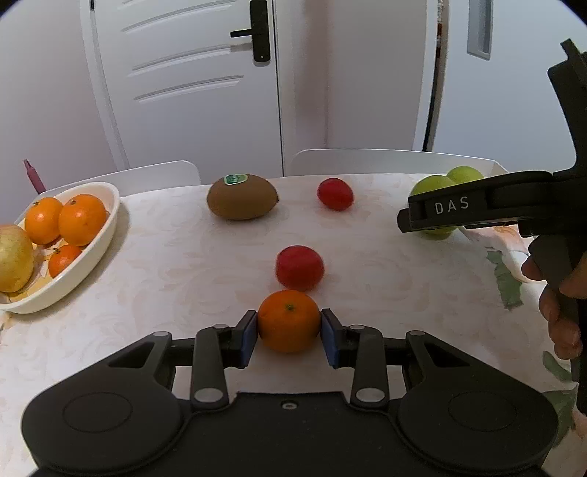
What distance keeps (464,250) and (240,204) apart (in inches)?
7.91

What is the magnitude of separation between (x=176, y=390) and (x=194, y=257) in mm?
111

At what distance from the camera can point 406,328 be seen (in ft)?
0.524

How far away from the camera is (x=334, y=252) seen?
212mm

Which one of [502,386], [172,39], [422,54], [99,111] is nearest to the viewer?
[502,386]

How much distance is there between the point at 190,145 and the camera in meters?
1.067

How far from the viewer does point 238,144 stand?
1.088 meters

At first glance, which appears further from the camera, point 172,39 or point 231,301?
point 172,39

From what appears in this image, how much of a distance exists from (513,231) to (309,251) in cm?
23.4

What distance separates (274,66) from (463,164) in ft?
2.899

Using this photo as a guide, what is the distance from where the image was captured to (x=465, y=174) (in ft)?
0.713

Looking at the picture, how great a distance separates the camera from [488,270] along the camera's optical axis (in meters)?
0.189

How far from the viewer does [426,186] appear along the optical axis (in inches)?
8.04

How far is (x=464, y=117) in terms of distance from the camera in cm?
29.7

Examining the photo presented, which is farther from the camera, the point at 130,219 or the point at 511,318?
the point at 130,219

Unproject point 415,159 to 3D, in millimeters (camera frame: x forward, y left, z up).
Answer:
(274, -141, 108)

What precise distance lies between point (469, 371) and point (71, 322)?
251mm

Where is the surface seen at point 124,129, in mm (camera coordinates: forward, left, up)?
(967, 739, 563)

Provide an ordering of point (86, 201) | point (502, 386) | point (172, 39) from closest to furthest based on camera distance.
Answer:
point (502, 386) → point (86, 201) → point (172, 39)

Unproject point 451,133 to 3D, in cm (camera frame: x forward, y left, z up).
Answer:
(31.7, -23.3, 17.7)

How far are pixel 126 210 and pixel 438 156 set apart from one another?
364 mm

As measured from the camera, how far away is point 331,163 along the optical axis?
0.278m
